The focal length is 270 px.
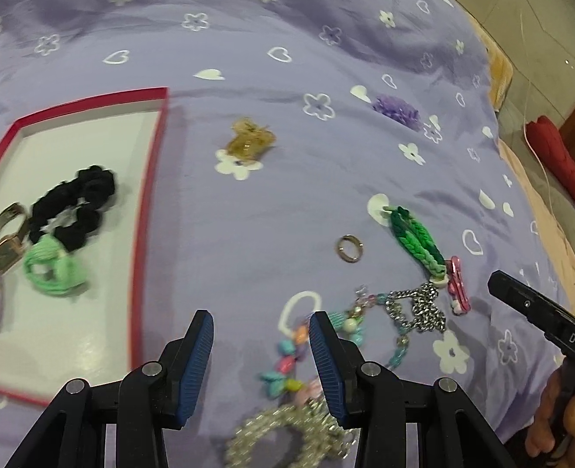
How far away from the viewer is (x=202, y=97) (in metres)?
0.268

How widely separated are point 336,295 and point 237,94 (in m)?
0.246

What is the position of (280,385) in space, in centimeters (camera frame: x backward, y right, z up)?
(-14.1, -0.3, -8.9)

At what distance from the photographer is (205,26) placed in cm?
32.6

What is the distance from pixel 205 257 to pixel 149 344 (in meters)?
0.072

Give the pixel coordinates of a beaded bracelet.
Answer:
(273, 448)

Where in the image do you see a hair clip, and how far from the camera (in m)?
(249, 139), 0.232 m

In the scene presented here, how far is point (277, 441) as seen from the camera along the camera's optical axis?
0.123 m

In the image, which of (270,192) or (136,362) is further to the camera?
(270,192)

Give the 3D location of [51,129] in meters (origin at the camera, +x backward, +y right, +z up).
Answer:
(-0.207, -0.271, 0.131)

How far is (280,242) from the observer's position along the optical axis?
0.207m

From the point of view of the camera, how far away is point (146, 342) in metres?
0.137

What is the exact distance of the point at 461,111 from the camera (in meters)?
0.532

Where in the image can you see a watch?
[5,238]

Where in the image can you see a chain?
[420,310]

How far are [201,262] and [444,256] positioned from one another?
0.239 m

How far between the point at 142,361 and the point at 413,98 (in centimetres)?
63.2

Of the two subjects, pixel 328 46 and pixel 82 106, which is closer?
pixel 82 106

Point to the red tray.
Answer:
(147, 207)

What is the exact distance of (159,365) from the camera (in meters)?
0.071

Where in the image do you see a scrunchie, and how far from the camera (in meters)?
(73, 207), 0.160 meters

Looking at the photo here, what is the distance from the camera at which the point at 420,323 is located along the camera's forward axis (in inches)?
7.88

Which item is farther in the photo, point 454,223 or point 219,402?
point 454,223
